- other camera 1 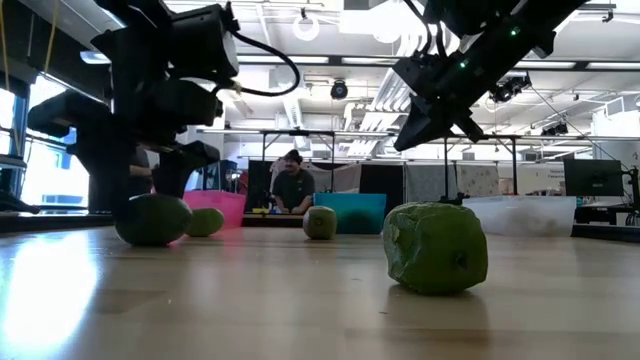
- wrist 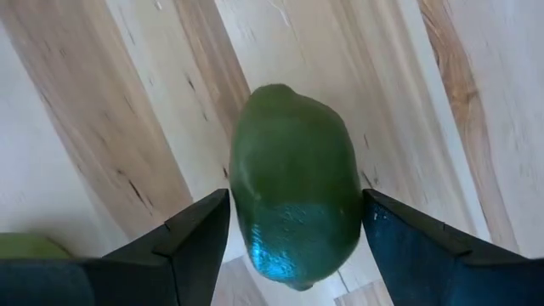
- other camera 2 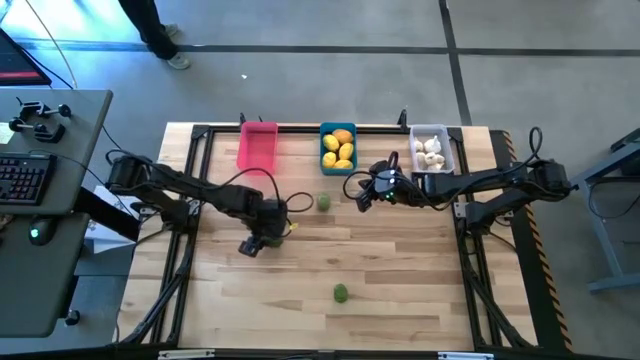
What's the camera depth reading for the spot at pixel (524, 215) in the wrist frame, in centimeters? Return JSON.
{"answer_cm": 14.2}
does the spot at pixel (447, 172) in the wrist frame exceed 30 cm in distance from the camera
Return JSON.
{"answer": false}
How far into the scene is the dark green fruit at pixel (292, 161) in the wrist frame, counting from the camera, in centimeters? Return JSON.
{"answer_cm": 9.0}
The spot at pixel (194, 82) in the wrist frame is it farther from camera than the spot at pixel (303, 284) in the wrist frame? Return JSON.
{"answer": true}
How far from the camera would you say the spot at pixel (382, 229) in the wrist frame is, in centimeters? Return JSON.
{"answer_cm": 8.8}
